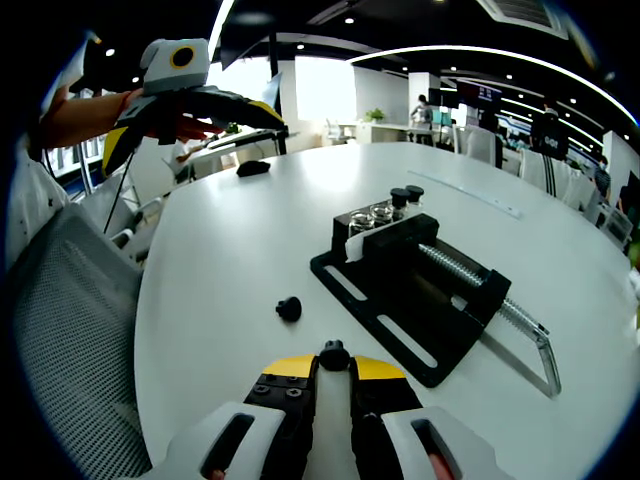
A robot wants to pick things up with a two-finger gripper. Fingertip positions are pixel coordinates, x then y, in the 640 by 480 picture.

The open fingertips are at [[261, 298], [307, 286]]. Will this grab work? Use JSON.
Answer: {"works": false, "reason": "misses"}

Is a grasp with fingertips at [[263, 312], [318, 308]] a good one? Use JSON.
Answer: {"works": true}

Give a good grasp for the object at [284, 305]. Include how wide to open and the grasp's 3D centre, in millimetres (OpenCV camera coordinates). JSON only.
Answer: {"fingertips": [[265, 320], [315, 306]], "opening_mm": 40, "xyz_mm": [-30, 43, 154]}

